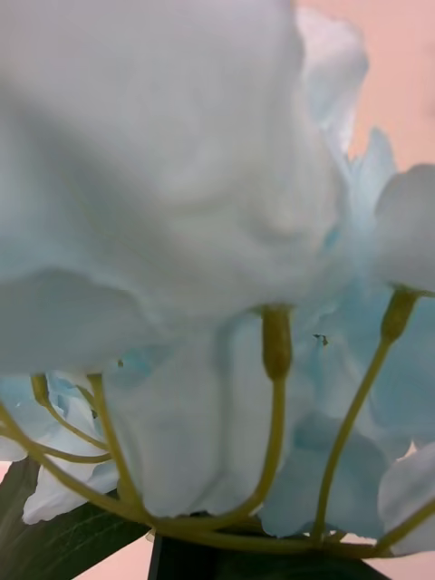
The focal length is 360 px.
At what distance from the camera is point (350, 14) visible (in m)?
0.34

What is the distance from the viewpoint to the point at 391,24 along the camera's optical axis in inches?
13.46

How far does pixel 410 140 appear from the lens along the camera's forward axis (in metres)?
0.36

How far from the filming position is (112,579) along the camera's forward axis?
415 mm

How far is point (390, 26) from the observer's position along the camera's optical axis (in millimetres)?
342

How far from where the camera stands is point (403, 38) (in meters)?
0.34

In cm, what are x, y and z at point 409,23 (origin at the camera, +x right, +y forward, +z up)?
(18.8, 34.2, 26.0)

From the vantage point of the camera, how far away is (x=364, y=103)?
1.153 ft

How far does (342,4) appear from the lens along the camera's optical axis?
33.8 cm

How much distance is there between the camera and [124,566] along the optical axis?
414 mm
